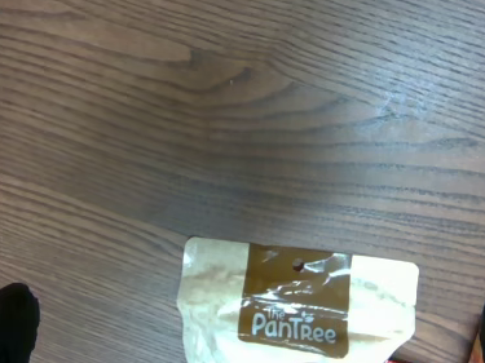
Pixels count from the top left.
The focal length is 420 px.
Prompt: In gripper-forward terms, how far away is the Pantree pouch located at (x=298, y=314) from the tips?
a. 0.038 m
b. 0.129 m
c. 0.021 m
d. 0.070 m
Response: b. 0.129 m

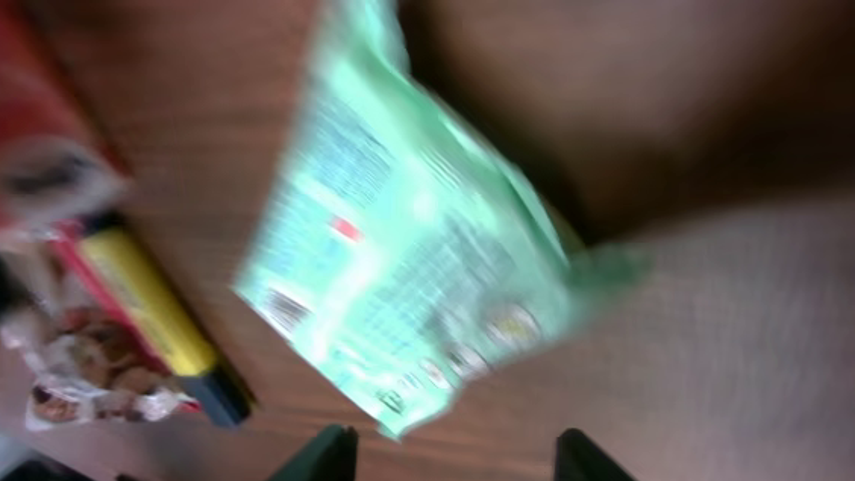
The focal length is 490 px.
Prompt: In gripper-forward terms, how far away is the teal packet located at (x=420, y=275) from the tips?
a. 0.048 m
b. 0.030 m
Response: b. 0.030 m

